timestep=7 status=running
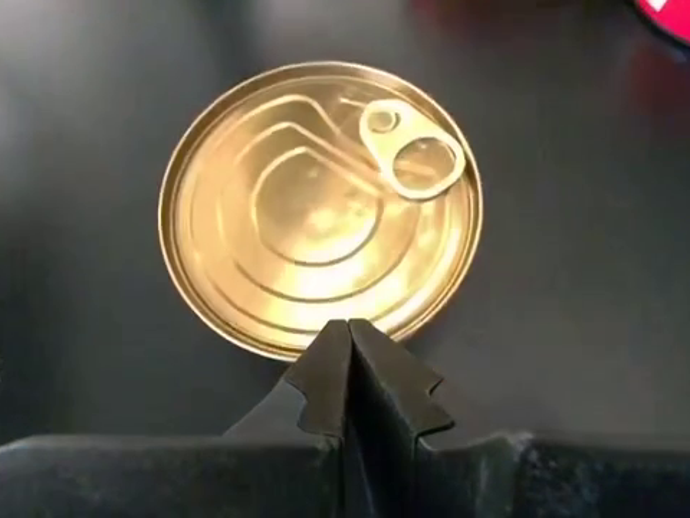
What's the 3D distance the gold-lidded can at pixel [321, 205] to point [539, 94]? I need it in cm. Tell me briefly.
Around 9.6 cm.

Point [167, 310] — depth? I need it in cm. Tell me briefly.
14.3 cm, roughly.

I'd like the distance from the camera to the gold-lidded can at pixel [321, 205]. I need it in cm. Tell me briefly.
About 11.1 cm from the camera.

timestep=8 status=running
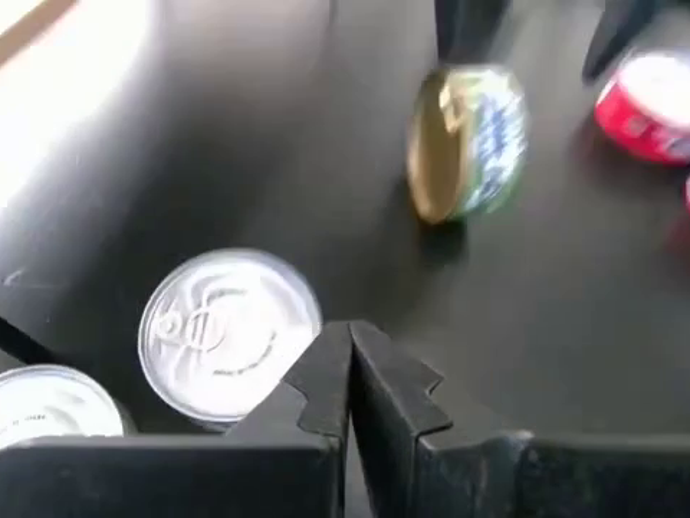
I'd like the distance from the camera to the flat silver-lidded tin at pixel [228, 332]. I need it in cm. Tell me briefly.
Estimated at 21.6 cm.

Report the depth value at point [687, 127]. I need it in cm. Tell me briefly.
The camera is 32.1 cm from point [687, 127].

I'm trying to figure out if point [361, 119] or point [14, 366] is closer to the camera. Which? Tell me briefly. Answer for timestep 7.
Point [361, 119] is closer to the camera.

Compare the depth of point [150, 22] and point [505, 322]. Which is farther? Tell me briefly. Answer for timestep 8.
I think point [150, 22].

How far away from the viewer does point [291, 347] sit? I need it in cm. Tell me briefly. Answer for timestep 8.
I'd say 21.6 cm.

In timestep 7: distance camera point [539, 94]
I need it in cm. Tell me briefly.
16.1 cm.

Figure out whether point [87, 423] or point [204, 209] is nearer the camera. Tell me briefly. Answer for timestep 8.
The nearer one is point [87, 423].

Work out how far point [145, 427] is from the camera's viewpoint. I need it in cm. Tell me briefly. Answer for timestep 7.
Somewhere near 13.2 cm.

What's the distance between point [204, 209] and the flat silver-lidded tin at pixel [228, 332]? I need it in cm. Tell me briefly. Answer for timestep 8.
The distance is about 10.2 cm.

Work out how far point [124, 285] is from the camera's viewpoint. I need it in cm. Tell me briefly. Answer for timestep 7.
Its depth is about 14.6 cm.

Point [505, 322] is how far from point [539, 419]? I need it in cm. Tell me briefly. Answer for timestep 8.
I get 5.3 cm.

